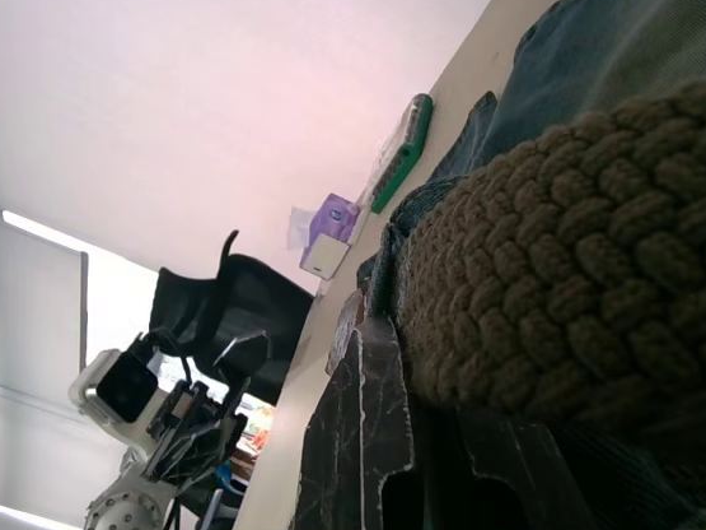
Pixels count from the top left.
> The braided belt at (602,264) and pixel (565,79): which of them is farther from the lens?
Pixel (565,79)
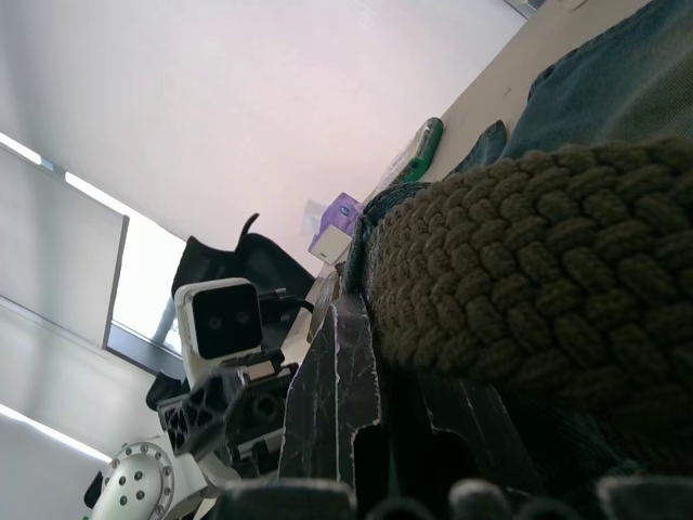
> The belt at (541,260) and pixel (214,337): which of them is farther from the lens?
Pixel (214,337)
